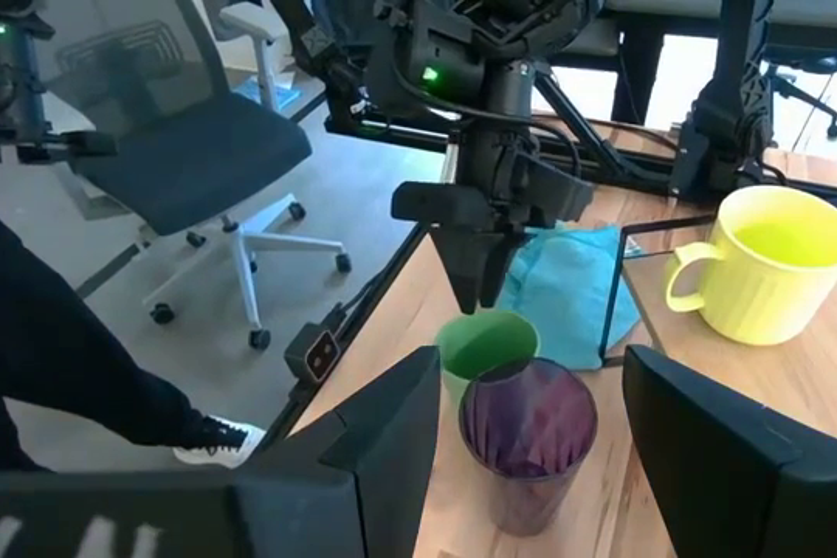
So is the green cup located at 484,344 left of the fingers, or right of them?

Left.

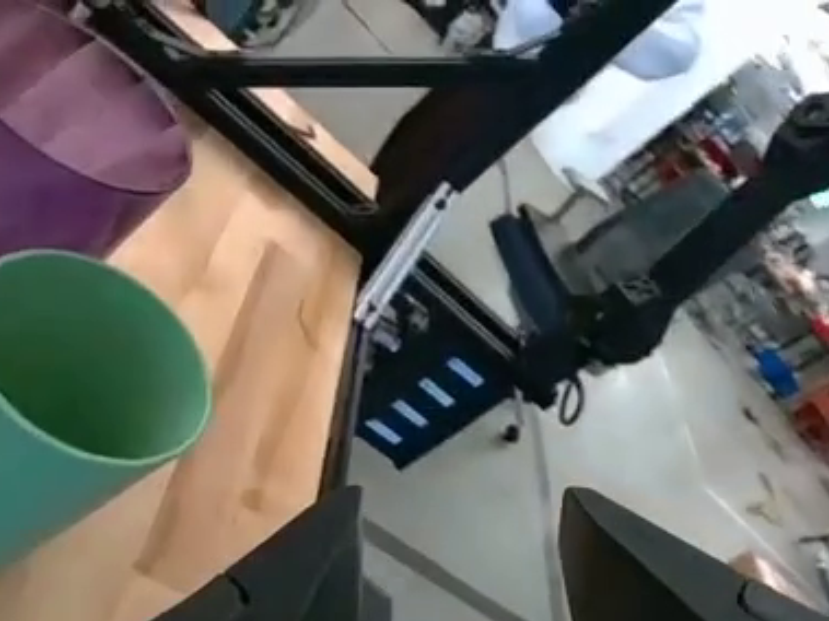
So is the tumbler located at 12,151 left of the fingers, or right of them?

Left.

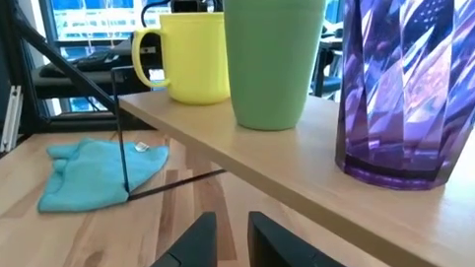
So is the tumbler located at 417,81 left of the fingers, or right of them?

Right.

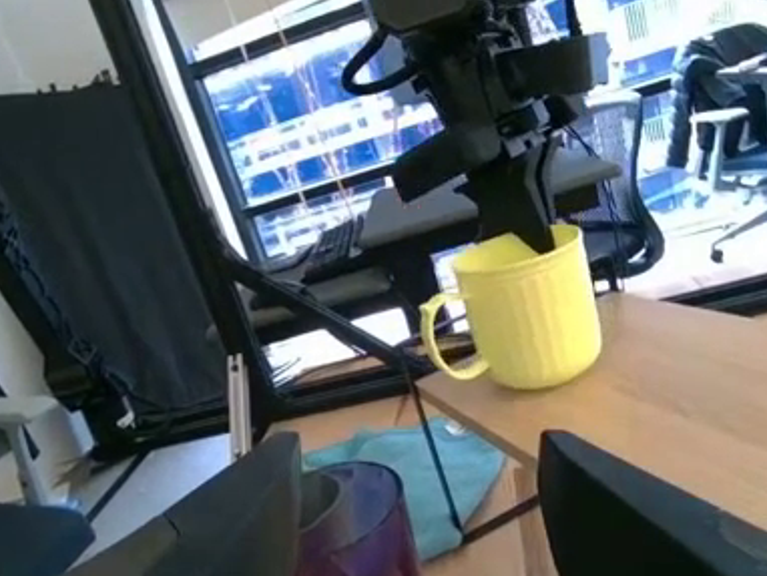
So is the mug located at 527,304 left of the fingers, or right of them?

Right.

